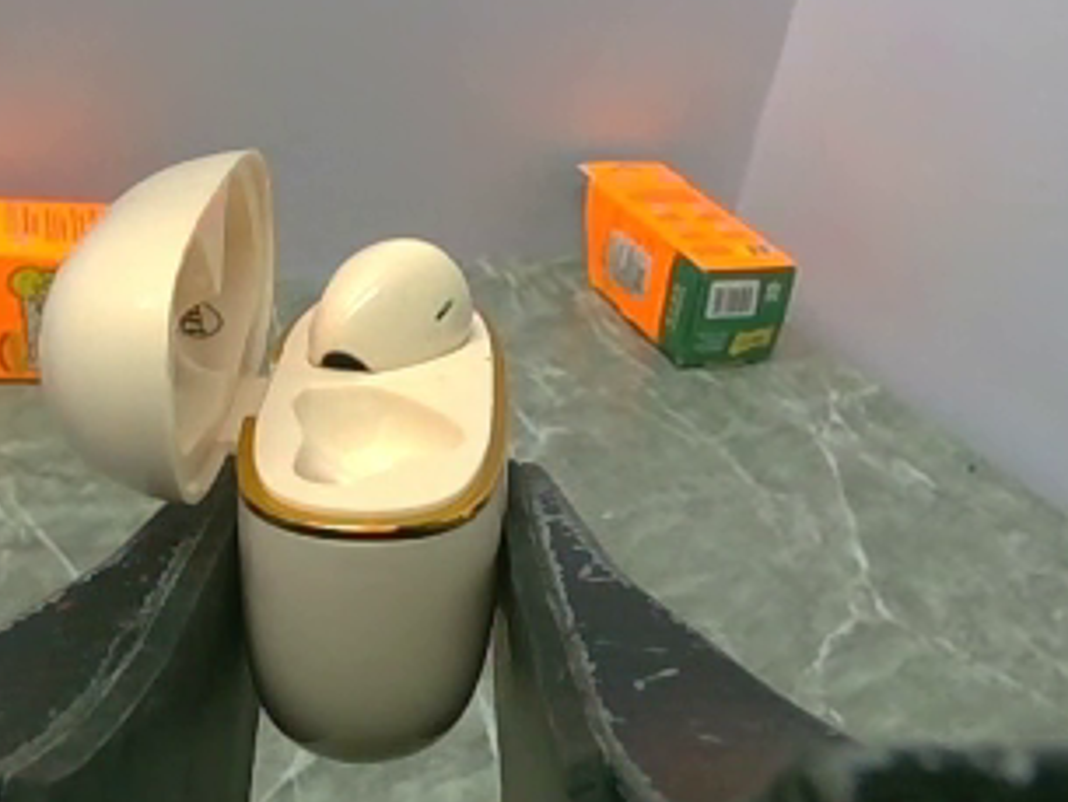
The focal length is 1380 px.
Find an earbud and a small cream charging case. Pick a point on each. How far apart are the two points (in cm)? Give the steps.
Earbud: at (397, 299), depth ~ 13.4 cm
Small cream charging case: at (372, 488), depth ~ 11.2 cm
Difference in the image plane ~ 1.6 cm
Depth difference = 13.4 - 11.2 = 2.2 cm
Distance = sqrt(difference in the image plane**2 + depth difference**2) = sqrt(1.6**2 + 2.2**2) = 2.7 cm
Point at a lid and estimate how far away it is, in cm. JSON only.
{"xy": [155, 313], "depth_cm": 10.8}
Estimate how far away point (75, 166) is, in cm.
74.8
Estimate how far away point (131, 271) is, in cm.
11.3
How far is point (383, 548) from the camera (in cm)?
10.7
